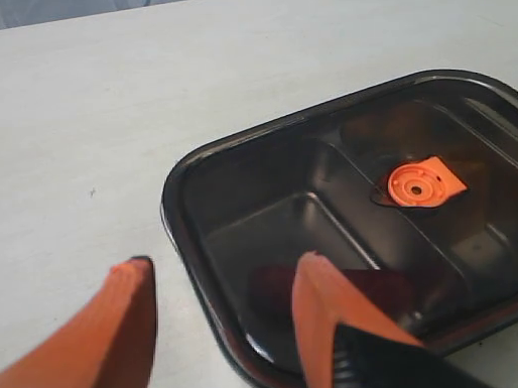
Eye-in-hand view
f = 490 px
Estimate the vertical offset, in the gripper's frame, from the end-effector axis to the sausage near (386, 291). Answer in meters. Down: 0.09 m
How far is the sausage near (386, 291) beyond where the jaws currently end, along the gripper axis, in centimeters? 13 cm
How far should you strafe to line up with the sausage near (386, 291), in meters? Right: 0.09 m
